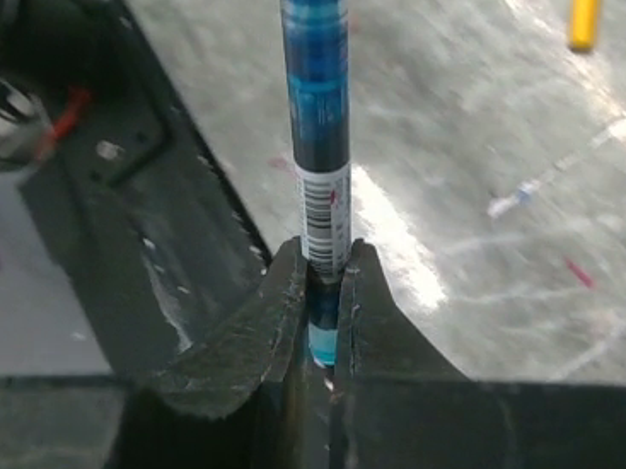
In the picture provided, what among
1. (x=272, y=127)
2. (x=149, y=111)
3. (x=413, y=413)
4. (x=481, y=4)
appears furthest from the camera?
(x=149, y=111)

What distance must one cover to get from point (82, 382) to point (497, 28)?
337 mm

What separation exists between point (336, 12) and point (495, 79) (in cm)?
25.4

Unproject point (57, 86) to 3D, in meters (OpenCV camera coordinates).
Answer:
(-0.157, -0.092, 0.415)

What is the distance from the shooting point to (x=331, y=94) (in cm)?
10.9

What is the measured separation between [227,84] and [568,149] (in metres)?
0.201

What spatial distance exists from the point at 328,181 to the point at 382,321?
3.2cm

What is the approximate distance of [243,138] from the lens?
394 mm

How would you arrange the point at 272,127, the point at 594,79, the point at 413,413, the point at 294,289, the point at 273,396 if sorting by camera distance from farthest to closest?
the point at 272,127, the point at 594,79, the point at 294,289, the point at 273,396, the point at 413,413

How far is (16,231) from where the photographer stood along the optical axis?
0.457 meters

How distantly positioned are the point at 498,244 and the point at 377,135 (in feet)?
0.286

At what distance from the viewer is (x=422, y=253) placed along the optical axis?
346 mm

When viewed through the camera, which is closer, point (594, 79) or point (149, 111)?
point (594, 79)

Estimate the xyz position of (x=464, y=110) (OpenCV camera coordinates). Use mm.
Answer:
(79, -65, 340)

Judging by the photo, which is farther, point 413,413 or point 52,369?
point 52,369

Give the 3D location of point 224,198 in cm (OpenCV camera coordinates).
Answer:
(-5.1, -2.1, 39.4)

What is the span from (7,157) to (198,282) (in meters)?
0.172

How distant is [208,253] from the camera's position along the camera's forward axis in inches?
15.55

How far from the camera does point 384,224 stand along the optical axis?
35.5 cm

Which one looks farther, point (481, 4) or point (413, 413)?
point (481, 4)

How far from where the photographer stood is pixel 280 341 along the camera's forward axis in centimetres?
9.0

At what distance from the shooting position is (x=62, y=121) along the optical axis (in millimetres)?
435

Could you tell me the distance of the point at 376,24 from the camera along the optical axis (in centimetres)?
36.3
